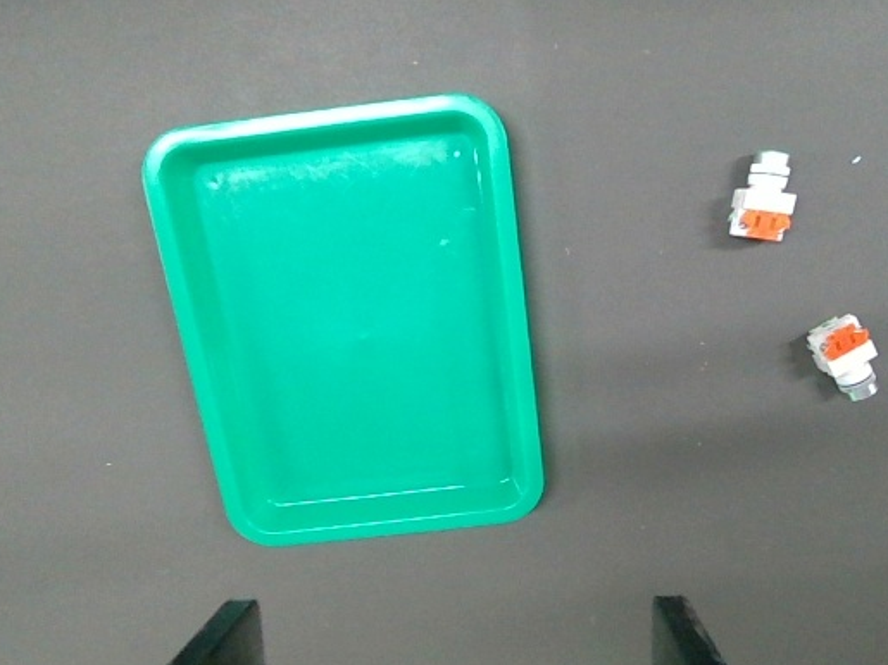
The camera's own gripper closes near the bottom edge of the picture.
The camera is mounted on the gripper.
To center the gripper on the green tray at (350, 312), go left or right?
left
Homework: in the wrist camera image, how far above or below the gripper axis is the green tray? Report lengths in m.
up by 0.091
